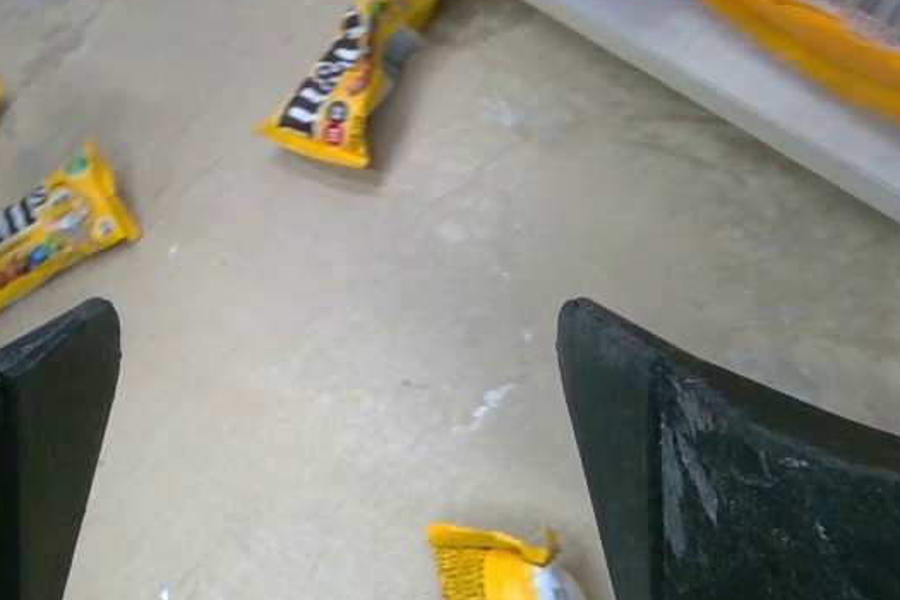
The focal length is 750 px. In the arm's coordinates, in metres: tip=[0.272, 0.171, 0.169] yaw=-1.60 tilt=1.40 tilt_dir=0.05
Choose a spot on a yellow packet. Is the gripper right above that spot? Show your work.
Yellow packet: at (314, 126)
Where the gripper would land: (525, 459)
Gap right in the picture ≈ -0.078 m
Gap up in the picture ≈ 0.159 m
Picture right, in the arm's axes = (cos(yaw), sin(yaw)) = (cos(-1.60), sin(-1.60)) = (-0.029, -1.000)
Picture up, in the arm's axes = (-sin(yaw), cos(yaw)) = (1.000, -0.029)
Move = gap right × picture right + gap up × picture up = -0.078 × (-0.029, -1.000) + 0.159 × (1.000, -0.029) = (0.161, 0.073) m
New position = tip + move = (0.272, 0.171) + (0.161, 0.073) = (0.433, 0.244) m
Length of the move = √(0.161² + 0.073²) = 0.177 m
Lined up (within 0.02 m)? 0.177 ≥ 0.02, so no
